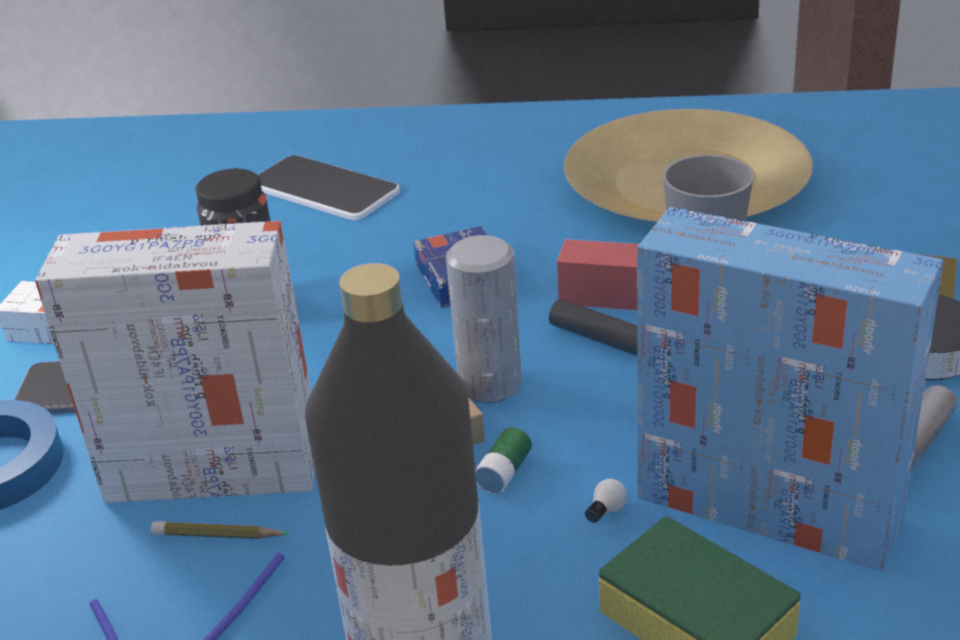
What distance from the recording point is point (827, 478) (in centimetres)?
85.8

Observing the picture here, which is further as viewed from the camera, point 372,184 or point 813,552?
point 372,184

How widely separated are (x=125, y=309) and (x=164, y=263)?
4.3 cm

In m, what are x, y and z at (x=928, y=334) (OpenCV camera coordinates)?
(0.282, 0.009, 0.810)

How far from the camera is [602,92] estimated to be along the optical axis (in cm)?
318.5

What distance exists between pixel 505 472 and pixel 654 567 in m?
0.16

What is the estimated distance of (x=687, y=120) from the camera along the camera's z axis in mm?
1430

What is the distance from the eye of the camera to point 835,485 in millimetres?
858

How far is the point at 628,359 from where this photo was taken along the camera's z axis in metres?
1.10

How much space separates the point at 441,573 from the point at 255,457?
299mm

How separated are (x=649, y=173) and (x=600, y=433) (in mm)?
430

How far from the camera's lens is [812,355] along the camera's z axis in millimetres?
812

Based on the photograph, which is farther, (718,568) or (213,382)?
(213,382)

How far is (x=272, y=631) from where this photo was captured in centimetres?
87.3

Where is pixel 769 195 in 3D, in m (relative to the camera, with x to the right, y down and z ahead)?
(0.290, -0.125, 1.293)

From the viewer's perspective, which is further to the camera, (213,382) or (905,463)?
(213,382)

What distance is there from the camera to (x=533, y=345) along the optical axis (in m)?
1.13
